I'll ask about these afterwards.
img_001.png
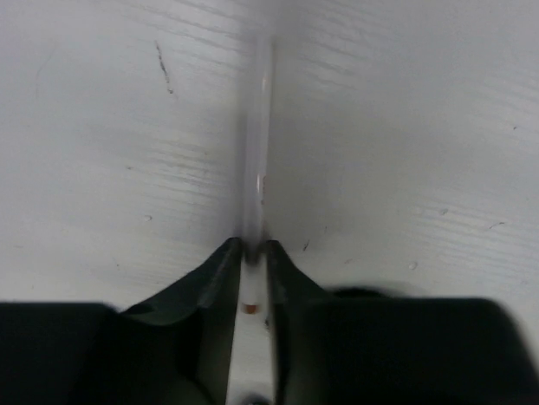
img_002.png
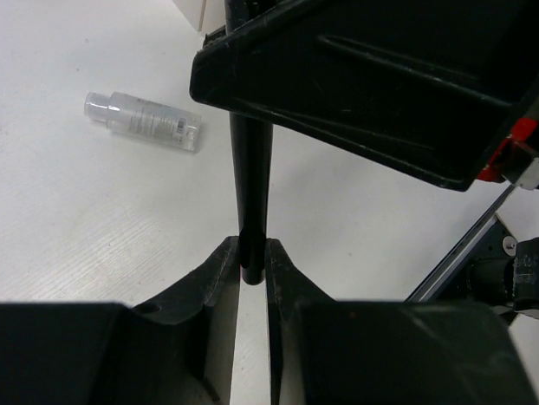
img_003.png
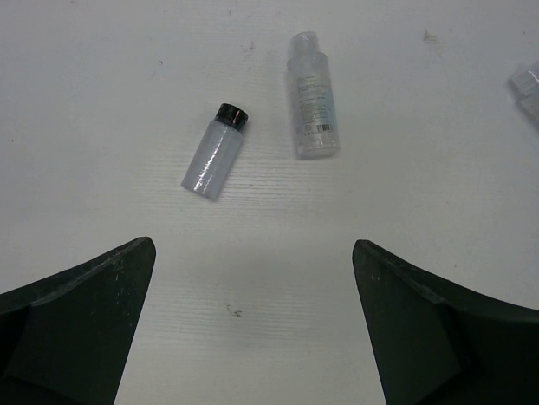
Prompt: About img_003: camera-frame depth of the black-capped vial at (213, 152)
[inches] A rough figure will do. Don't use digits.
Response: twelve inches

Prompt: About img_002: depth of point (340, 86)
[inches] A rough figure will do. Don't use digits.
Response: three inches

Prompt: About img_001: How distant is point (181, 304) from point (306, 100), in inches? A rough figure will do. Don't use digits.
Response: three inches

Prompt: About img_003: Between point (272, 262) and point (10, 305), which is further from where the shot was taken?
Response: point (272, 262)

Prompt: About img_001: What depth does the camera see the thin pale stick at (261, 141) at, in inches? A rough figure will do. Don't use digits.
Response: five inches

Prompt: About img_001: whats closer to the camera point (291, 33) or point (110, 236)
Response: point (291, 33)

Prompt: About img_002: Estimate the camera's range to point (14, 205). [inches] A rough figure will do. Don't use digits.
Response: thirteen inches

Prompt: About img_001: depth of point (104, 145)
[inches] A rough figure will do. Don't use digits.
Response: five inches

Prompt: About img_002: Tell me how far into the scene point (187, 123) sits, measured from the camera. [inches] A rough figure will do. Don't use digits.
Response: fourteen inches

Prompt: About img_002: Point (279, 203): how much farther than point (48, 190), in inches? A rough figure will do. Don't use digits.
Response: three inches

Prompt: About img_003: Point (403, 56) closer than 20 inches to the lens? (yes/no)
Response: yes

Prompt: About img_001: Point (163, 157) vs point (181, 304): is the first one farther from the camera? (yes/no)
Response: yes

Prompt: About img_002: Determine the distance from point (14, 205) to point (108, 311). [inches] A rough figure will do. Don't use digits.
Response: fifteen inches

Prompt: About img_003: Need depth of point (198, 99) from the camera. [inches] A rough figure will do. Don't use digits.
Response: fourteen inches

